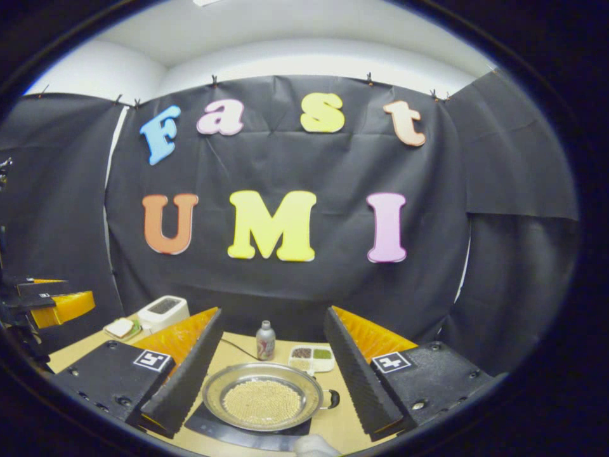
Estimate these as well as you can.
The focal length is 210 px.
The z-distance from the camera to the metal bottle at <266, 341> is 527 millimeters.
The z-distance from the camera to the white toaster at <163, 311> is 536 millimeters.
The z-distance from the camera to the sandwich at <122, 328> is 457 millimeters.
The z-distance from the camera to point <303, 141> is 805 millimeters.
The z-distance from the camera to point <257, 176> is 804 millimeters.
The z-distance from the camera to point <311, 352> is 609 millimeters.
